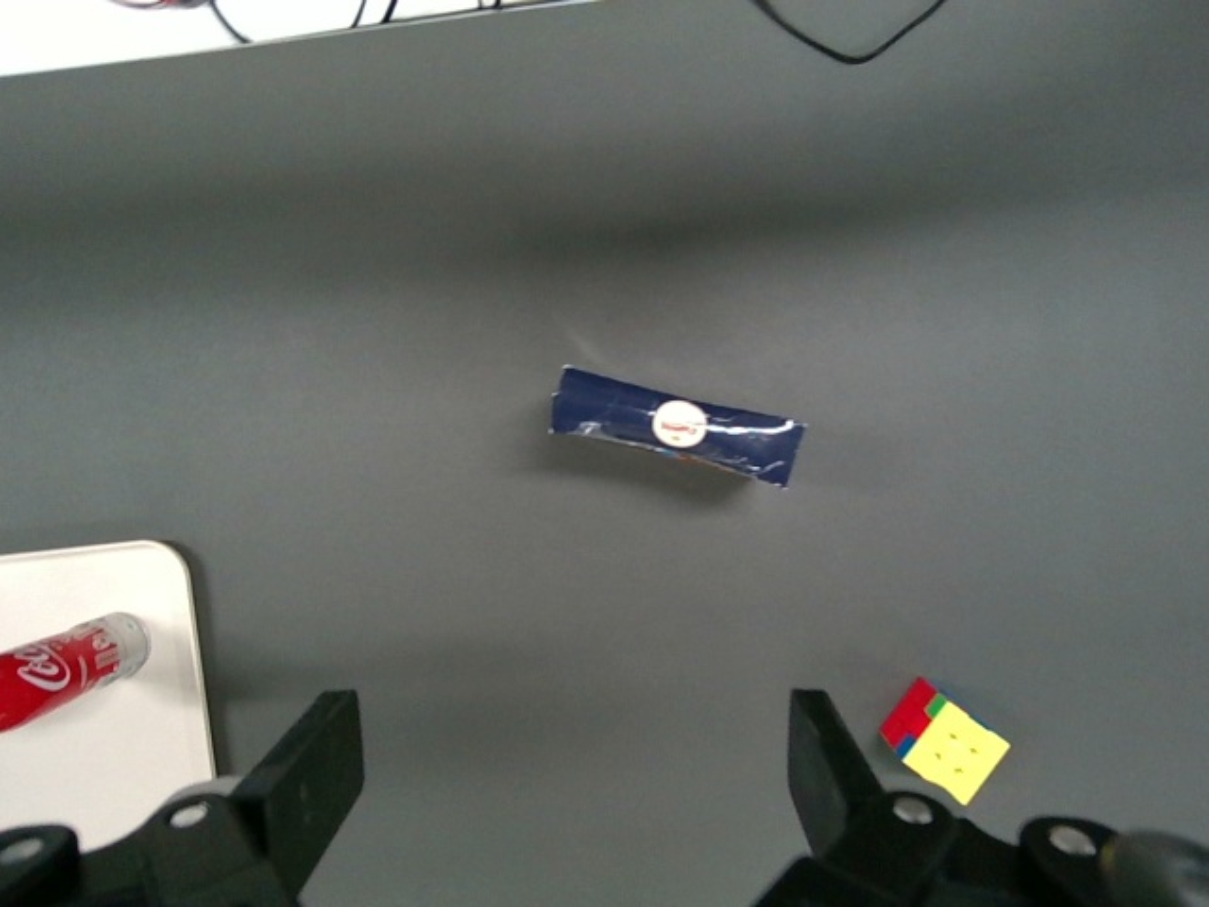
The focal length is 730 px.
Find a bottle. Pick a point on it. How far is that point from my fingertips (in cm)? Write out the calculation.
Where the fingertips would meet: at (567, 704), depth ≈ 15.5 cm
Bottle: at (48, 671), depth ≈ 49.5 cm
Forward = object depth - fingertip depth = 49.5 - 15.5 = 34.0 cm
Right of the fingertips ≈ -37.9 cm
Down from the fingertips ≈ 9.6 cm
Total distance = sqrt(forward^2 + right^2 + down^2) = sqrt(34.0^2 + (-37.9)^2 + 9.6^2) = 51.8 cm
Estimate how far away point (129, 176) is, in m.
0.579
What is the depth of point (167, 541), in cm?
59.0
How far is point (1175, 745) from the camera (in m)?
0.576
